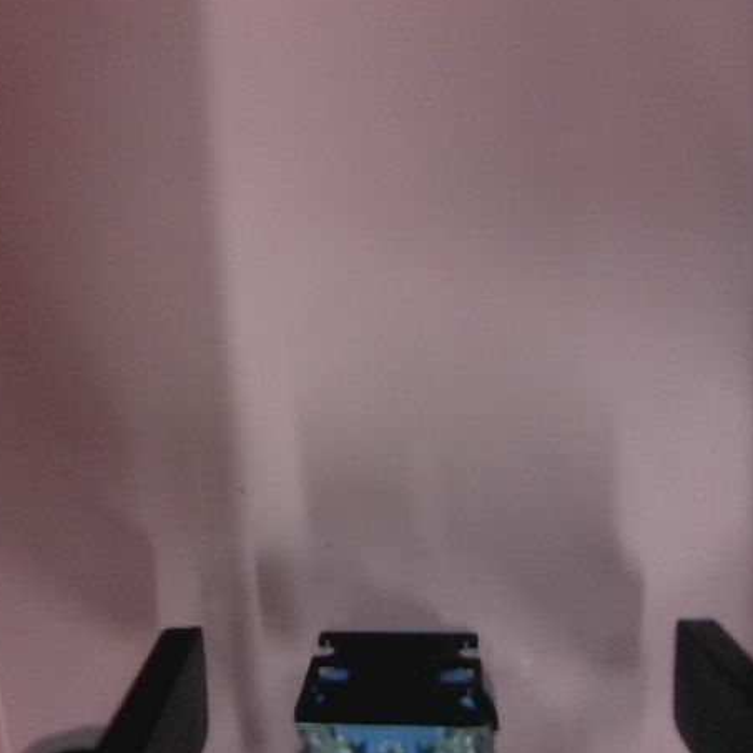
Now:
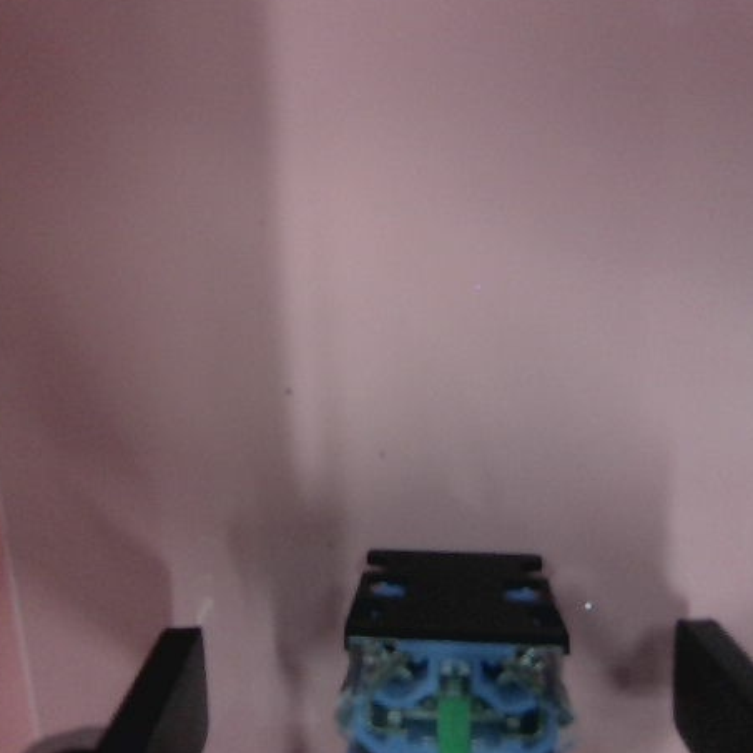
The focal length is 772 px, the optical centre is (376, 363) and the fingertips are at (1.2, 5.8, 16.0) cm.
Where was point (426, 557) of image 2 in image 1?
[372, 638]
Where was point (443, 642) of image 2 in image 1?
[379, 726]
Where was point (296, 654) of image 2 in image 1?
[258, 723]
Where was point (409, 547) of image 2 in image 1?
[357, 628]
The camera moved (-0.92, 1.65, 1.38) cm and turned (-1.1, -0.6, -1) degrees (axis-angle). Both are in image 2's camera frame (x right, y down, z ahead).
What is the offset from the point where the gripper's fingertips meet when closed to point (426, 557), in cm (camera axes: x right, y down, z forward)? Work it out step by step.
Match in image 1: (372, 638)
Lens distortion: small
Corrected for the turn = (372, 638) rotated by (1.1, 0.6, 1) degrees = (375, 621)
Shift in y = 621 - 557 = 64 px
Pixels from centre = 621 - 363 = 258 px
Depth = (focal length * move down - pixels from centre * move ahead) / shift = (772 * 1.65 - 258 * 1.38) / 64 = (1273.8 - 356.04) / 64 = 917.76 / 64 = 14.3 cm
Right of the camera = (x - centre x) * depth / focal length = (426 - 376) * 14.3 / 772 = 0.9 cm
Down from the camera = (y - centre y) * depth / focal length = (557 - 363) * 14.3 / 772 = 3.6 cm
Offset = (right, down, depth) - fingertips = (0.9, 3.6, 14.3) - (1.2, 5.8, 16.0) = (-0.3, -2.2, -1.7) cm
Between the fingers? no
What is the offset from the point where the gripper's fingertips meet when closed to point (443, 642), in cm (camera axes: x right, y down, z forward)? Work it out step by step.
Match in image 1: (379, 726)
Lens distortion: small
Corrected for the turn = (379, 726) rotated by (1.1, 0.6, 1) degrees = (381, 708)
Shift in y = 708 - 642 = 66 px
Pixels from centre = 708 - 363 = 345 px
Depth = (focal length * move down - pixels from centre * move ahead) / shift = (772 * 1.65 - 345 * 1.38) / 66 = (1273.8 - 476.1) / 66 = 797.7 / 66 = 12.1 cm
Right of the camera = (x - centre x) * depth / focal length = (443 - 376) * 12.1 / 772 = 1.1 cm
Down from the camera = (y - centre y) * depth / focal length = (642 - 363) * 12.1 / 772 = 4.4 cm
Offset = (right, down, depth) - fingertips = (1.1, 4.4, 12.1) - (1.2, 5.8, 16.0) = (-0.1, -1.4, -3.9) cm
Between the fingers? no
